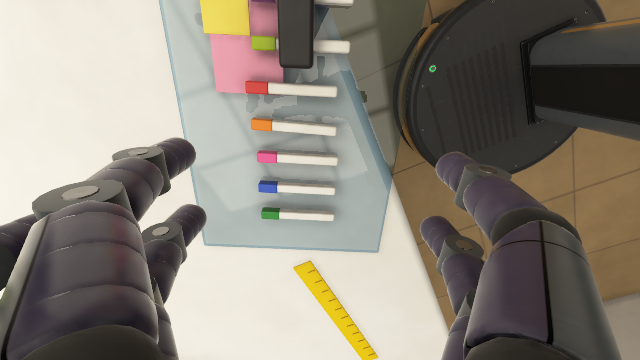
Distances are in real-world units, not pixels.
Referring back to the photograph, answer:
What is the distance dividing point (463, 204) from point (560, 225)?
45mm

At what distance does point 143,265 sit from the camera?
60mm

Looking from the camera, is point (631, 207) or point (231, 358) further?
point (631, 207)

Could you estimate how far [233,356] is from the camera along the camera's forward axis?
52.0cm

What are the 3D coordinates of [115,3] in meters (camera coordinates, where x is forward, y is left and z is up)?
(0.260, 0.217, 0.187)

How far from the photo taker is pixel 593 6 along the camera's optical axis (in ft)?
2.159

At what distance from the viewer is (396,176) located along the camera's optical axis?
1153mm

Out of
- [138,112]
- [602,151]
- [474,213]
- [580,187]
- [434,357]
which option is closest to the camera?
[474,213]

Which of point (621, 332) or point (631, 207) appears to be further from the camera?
point (621, 332)

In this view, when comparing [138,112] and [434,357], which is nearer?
[138,112]

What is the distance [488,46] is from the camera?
2.289 feet

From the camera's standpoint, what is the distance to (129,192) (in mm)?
86

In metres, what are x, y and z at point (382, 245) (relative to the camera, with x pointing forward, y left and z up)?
(0.395, -0.101, -0.105)

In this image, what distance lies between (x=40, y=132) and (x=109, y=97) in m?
0.114

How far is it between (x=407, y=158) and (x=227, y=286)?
92.8 cm

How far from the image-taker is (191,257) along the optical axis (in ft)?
1.334

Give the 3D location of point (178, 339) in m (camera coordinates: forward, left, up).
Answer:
(0.497, 0.286, -0.323)

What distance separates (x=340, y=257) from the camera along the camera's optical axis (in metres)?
0.406

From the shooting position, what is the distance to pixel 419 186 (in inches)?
46.26

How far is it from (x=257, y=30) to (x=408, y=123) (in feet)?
2.117

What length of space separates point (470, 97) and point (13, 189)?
102.5 cm

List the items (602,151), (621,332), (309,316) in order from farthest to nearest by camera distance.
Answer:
(621,332), (602,151), (309,316)

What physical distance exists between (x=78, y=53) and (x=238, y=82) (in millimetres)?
183
